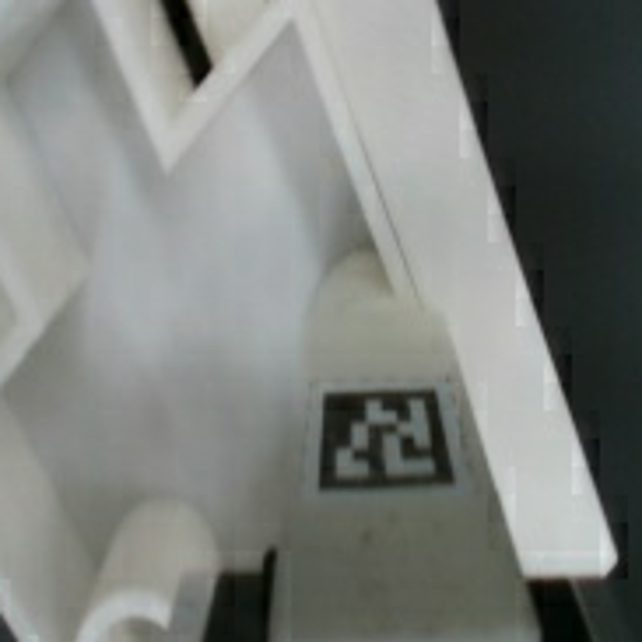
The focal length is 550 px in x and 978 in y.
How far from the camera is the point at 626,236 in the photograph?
0.486 feet

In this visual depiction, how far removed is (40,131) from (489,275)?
0.360 feet

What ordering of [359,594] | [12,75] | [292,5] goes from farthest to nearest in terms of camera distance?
[12,75], [292,5], [359,594]

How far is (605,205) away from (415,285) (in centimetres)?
6.3

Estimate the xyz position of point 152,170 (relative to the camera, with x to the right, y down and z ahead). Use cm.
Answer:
(-4.2, -2.1, 14.2)

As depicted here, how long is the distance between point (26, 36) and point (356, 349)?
3.59 inches

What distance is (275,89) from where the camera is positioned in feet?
0.457

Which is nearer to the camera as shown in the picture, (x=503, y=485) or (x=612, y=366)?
(x=503, y=485)

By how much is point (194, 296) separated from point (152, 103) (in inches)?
1.59

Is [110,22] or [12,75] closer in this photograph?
[110,22]

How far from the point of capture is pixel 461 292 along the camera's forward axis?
0.120 meters

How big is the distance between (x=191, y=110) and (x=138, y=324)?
48 millimetres

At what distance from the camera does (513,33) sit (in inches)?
5.46

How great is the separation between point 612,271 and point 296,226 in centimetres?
8.7

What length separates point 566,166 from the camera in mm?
145

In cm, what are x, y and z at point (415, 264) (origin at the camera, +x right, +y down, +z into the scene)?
(2.1, -0.7, 11.9)

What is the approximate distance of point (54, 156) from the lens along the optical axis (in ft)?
0.466

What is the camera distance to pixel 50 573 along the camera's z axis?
0.146 m

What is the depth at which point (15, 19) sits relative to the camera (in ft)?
0.398

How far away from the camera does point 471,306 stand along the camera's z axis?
0.396ft

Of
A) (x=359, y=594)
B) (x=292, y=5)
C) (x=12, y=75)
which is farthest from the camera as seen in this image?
(x=12, y=75)

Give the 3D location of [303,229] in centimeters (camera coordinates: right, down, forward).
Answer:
(-0.5, -1.3, 14.5)
